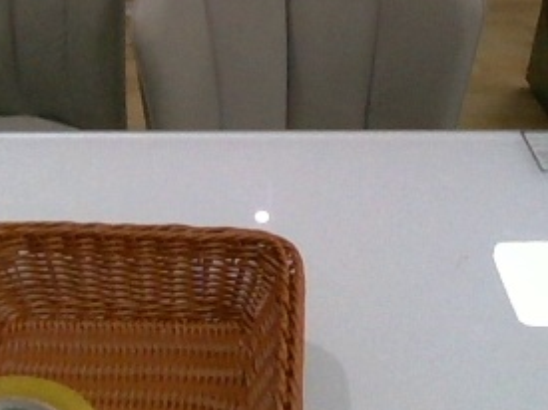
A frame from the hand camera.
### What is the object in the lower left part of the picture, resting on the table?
It is a brown woven basket.

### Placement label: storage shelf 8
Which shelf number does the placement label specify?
Shelf 8

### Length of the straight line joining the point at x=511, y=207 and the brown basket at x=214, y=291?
approx. 32.0 centimetres

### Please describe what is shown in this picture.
The picture shows a brown woven basket with a round yellow-rimmed object inside it on a glossy white table, with grey upholstered chairs behind the table.

